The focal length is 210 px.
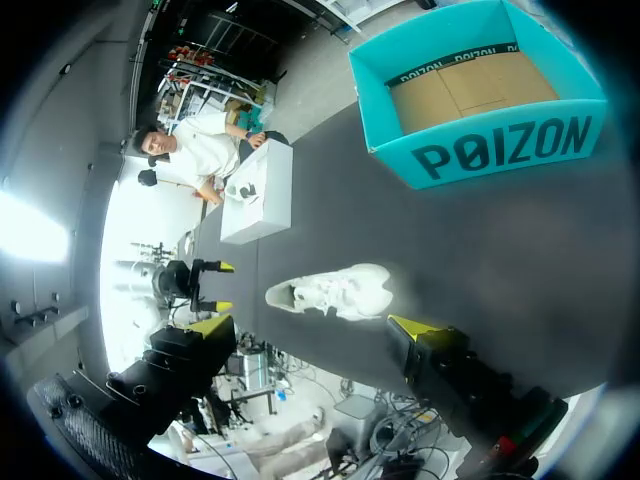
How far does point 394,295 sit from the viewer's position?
367 millimetres

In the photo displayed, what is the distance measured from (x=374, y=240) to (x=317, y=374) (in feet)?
4.989

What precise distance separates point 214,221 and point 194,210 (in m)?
4.054

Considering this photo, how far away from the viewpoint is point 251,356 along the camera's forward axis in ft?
5.894

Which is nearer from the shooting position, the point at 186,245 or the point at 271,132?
the point at 271,132

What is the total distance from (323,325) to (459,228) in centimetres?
37.4

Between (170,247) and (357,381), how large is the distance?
501.5 cm

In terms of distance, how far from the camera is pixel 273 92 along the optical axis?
110.25 inches

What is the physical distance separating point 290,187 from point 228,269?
0.324 metres

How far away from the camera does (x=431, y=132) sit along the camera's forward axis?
0.191 m

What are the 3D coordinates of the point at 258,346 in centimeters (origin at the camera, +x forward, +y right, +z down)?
(200.3, -58.1, 110.6)

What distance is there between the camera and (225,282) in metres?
1.029

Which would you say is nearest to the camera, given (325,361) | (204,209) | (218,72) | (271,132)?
(325,361)

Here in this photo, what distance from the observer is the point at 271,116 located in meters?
2.718

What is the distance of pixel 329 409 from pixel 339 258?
1572 millimetres

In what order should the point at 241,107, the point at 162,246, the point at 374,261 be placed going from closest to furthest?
the point at 374,261 < the point at 162,246 < the point at 241,107

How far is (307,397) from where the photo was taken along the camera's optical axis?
1.516 meters

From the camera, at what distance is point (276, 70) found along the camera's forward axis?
298.4 cm

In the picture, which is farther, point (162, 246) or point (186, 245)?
point (186, 245)

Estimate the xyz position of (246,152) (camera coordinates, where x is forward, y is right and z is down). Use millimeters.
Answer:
(1336, -467, -628)

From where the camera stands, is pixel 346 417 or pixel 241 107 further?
pixel 241 107

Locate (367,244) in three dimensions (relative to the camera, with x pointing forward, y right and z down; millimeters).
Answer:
(427, 112, 4)

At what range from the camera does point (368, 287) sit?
1.131 feet
